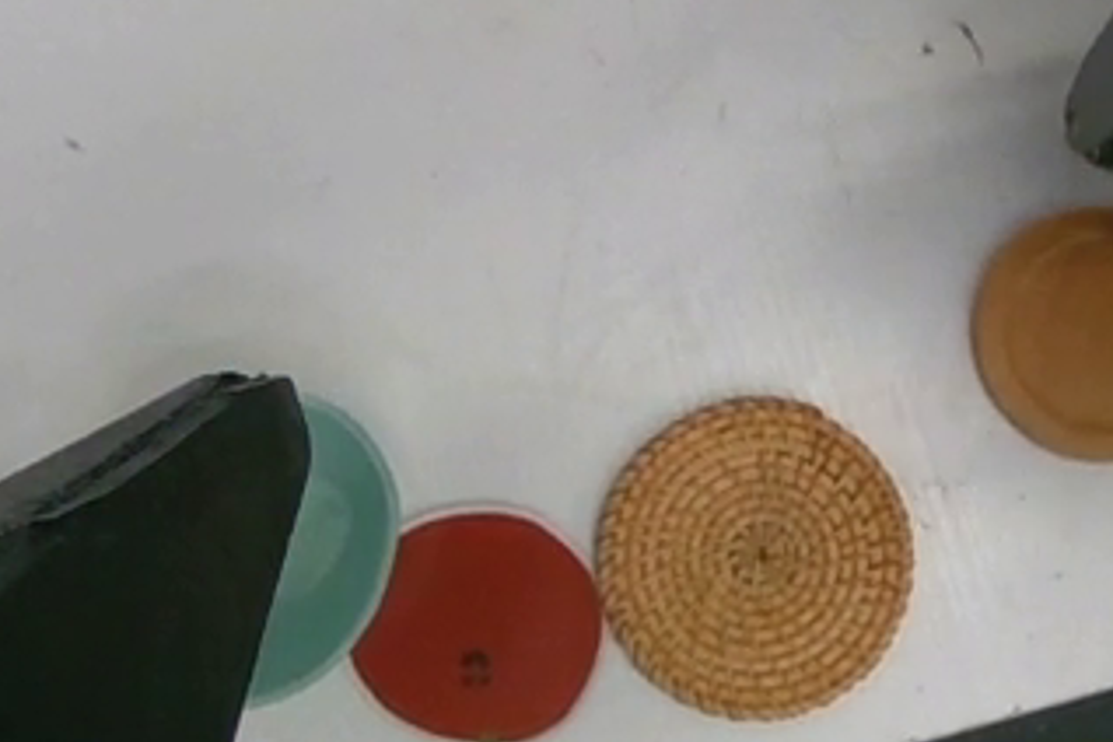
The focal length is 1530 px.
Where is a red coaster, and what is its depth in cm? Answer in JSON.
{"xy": [484, 635], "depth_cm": 51.3}
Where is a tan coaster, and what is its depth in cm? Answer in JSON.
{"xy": [754, 537], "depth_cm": 51.8}
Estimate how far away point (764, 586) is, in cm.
51.5
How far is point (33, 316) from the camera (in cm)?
52.5
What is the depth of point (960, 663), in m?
0.519
